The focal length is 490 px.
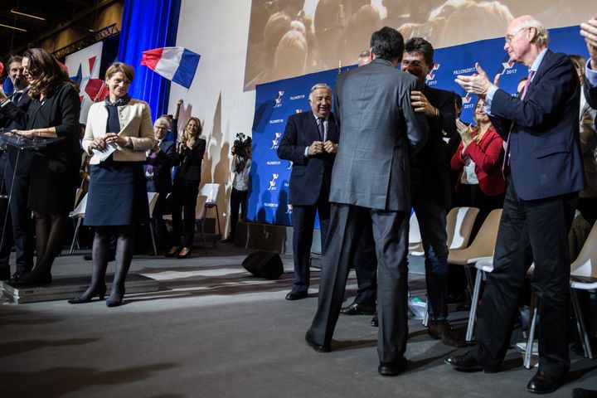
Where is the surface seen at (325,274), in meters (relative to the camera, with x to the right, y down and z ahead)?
(0.13, 0.36, 2.37)

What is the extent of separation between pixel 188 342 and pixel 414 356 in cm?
112

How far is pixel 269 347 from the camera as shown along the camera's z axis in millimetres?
2434

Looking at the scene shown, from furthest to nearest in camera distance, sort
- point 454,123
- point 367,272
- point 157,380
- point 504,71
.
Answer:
point 504,71 → point 367,272 → point 454,123 → point 157,380

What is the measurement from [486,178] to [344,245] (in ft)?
5.79

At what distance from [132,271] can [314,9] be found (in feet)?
16.7

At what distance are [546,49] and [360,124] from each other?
866 mm

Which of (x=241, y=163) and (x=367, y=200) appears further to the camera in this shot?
(x=241, y=163)

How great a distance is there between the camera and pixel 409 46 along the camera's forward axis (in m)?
2.83

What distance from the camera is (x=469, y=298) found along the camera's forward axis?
3609mm

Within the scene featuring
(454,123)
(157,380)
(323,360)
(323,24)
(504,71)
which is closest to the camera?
(157,380)

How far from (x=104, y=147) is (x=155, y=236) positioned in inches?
147

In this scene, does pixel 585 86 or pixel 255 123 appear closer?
pixel 585 86

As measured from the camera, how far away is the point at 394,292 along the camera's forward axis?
2174 mm

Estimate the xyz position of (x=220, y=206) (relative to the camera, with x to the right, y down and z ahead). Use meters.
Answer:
(-1.49, 0.15, 9.34)

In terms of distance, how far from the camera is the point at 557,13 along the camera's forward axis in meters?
5.00

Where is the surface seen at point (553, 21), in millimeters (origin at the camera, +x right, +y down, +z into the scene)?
(2593, -1809, 5008)

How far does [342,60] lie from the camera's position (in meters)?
7.26

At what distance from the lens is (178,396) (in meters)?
1.74

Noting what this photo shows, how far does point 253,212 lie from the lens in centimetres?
808

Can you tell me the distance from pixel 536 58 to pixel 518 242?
81 cm

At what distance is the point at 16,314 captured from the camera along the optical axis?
2904 mm

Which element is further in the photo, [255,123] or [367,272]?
[255,123]
